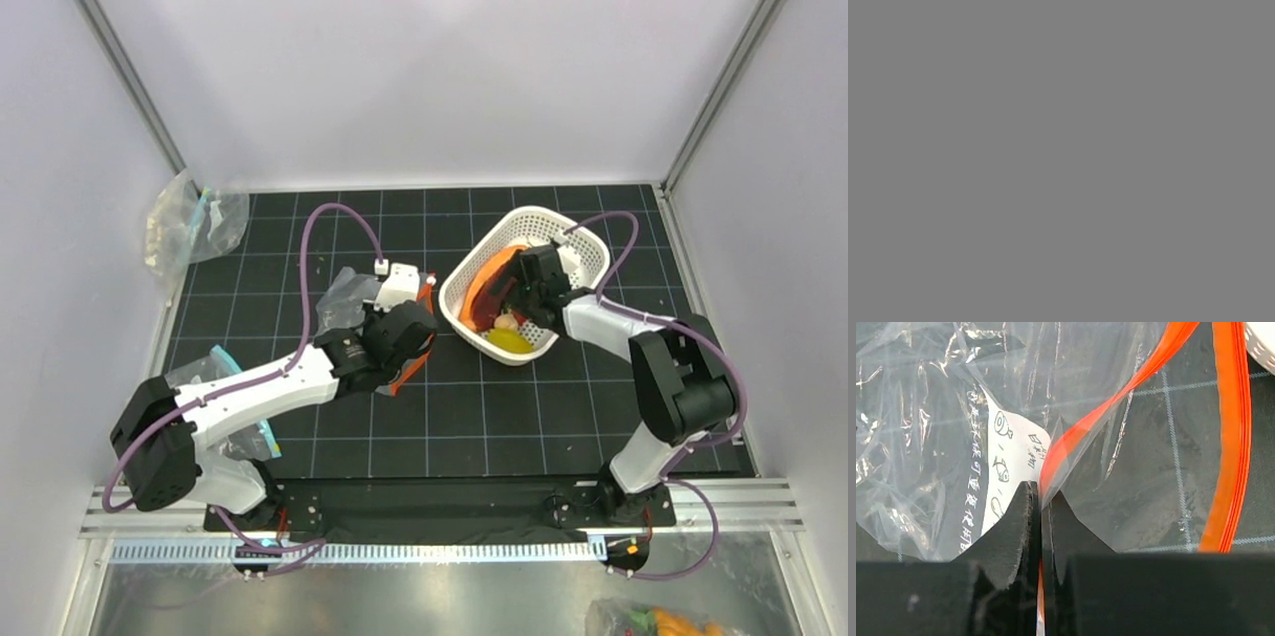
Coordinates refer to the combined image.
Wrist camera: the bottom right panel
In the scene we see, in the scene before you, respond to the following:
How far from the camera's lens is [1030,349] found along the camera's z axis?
293mm

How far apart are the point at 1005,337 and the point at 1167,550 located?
18.9 centimetres

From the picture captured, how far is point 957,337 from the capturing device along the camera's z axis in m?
0.30

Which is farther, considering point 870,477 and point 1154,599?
point 870,477

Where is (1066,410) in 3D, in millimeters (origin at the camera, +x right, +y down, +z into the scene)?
(0, -48, 287)

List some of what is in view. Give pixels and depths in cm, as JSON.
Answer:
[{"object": "zip-top bag", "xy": [924, 380], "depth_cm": 30.0}]

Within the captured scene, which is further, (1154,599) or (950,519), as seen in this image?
(950,519)

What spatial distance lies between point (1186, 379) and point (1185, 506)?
0.286 feet

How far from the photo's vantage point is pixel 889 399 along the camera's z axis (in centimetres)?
30.7

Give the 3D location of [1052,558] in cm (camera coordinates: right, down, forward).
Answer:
(-0.3, 1.6, 8.4)

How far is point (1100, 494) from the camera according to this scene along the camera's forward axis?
287 millimetres

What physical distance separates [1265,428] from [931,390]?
0.23m

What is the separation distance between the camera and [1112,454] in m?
0.29

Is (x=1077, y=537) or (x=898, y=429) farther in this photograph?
(x=898, y=429)

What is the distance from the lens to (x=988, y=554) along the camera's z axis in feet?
0.28

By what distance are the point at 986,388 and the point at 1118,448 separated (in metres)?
0.10

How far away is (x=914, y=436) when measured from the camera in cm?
30.2

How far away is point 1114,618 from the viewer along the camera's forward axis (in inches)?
1.28
